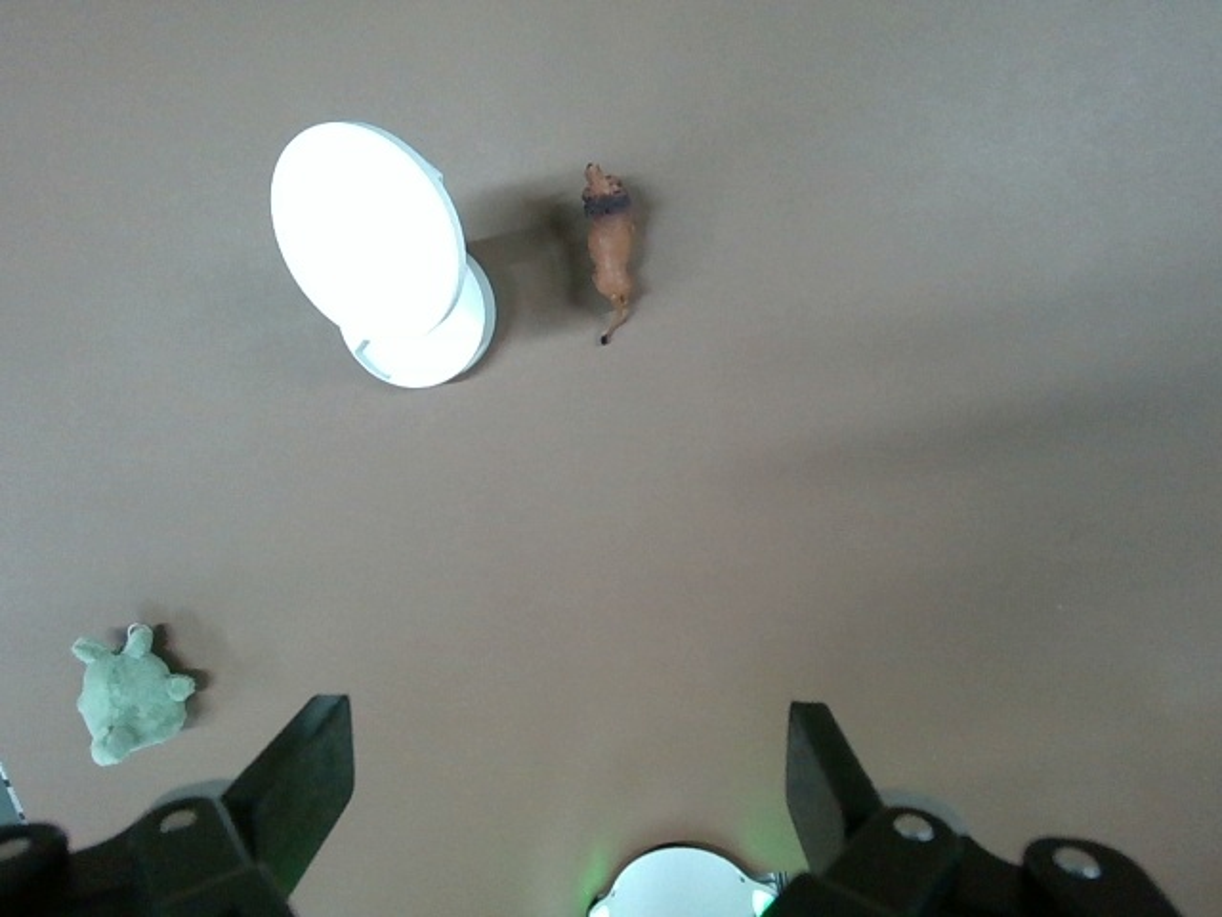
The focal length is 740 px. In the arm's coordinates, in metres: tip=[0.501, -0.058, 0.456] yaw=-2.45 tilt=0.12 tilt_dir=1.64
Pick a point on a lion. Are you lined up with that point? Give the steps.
Lion: pixel (611, 243)
Going straight down, the gripper lands at: (643, 438)
Offset right in the image ≈ -0.018 m
Offset up in the image ≈ 0.150 m
Image right, in the arm's axes = (cos(yaw), sin(yaw)) = (cos(-2.45), sin(-2.45)) = (-0.770, -0.638)
Image up, in the arm's axes = (-sin(yaw), cos(yaw)) = (0.638, -0.770)
Move = offset right × image right + offset up × image up = -0.018 × (-0.770, -0.638) + 0.150 × (0.638, -0.770) = (0.110, -0.104) m
Target = tip + move = (0.501, -0.058) + (0.110, -0.104) = (0.611, -0.162) m
Distance to move = √(0.110² + (-0.104)²) = 0.151 m
Lined up (within 0.02 m)? 0.151 ≥ 0.02, so no
